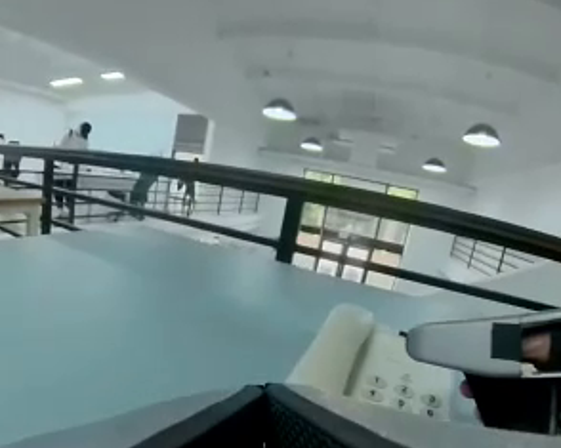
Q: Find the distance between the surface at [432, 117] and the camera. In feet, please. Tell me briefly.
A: Maybe 16ft.
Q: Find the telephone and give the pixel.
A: [342, 351]
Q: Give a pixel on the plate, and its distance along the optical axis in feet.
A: I don't see the plate anywhere in the frame.
